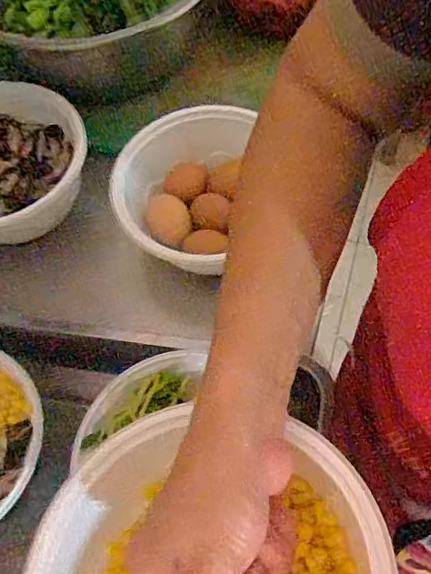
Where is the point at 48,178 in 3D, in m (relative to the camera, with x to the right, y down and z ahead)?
(-0.171, -0.108, 0.562)

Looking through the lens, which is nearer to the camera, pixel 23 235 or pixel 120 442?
pixel 120 442

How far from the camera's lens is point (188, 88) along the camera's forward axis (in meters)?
0.677

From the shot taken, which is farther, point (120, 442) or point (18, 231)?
point (18, 231)

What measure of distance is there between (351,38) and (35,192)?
38.2cm

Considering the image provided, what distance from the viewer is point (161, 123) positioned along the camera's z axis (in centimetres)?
53.1

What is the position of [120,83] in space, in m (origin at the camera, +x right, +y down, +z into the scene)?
(-0.111, -0.239, 0.653)

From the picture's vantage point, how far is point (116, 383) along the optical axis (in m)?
0.417

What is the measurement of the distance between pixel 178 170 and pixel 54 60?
0.243 m

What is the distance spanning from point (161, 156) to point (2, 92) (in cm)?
18.1

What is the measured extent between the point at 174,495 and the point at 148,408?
0.179 meters

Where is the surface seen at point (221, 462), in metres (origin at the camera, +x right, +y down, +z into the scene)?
(0.003, 0.078, 0.222)

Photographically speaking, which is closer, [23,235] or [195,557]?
[195,557]

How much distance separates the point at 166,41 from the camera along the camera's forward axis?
638 millimetres

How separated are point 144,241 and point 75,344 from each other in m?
0.112

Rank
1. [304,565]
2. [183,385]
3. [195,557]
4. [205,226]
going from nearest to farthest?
[195,557], [304,565], [183,385], [205,226]

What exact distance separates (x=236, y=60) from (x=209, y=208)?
0.240 meters

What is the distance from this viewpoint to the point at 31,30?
672 mm

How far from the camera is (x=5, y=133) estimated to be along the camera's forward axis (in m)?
0.578

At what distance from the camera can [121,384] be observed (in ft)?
1.361

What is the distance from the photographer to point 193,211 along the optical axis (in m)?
0.530

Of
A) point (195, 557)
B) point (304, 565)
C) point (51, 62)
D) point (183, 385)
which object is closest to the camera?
point (195, 557)

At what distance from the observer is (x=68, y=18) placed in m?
0.676
